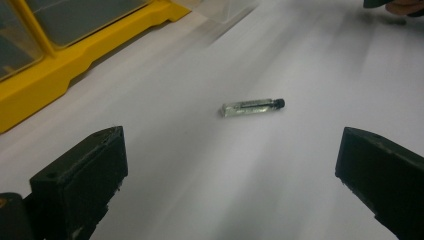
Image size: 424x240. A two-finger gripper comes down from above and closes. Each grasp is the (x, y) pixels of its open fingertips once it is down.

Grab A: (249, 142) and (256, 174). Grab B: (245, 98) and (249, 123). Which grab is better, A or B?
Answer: B

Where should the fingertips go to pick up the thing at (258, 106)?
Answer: [[247, 95], [257, 124]]

